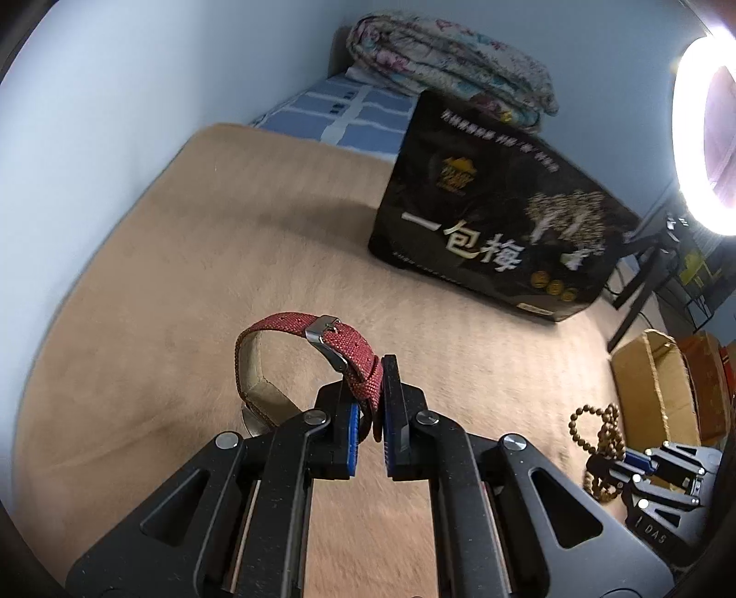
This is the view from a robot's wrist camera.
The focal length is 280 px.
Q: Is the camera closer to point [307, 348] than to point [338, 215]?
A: Yes.
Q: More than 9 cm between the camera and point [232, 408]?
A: Yes.
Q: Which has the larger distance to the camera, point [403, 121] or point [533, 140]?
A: Point [403, 121].
